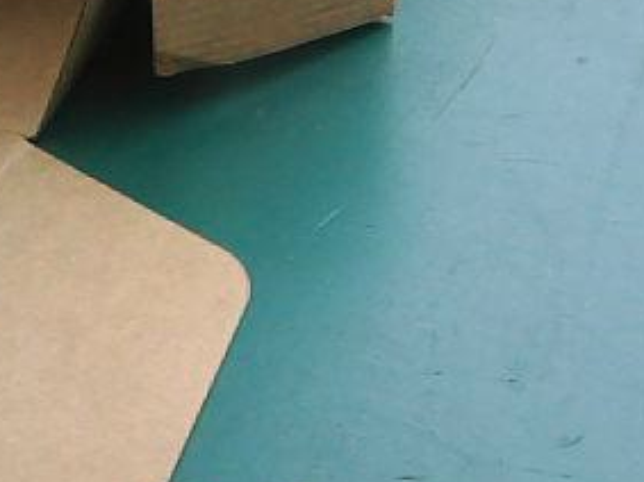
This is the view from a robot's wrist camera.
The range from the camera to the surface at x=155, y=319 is 13 in.
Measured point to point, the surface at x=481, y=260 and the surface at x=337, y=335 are 2 in apart.
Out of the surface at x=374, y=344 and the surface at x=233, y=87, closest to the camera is the surface at x=374, y=344.
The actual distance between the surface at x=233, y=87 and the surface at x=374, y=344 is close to 5 in.
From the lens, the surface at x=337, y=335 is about 13 in away.
